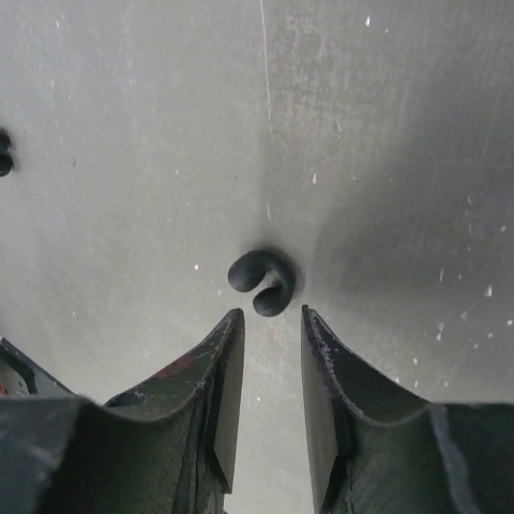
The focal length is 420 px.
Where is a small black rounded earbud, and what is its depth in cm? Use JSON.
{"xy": [248, 270], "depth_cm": 16.0}
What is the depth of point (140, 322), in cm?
24.0
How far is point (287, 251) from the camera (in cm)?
15.8
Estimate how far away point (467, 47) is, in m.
0.101
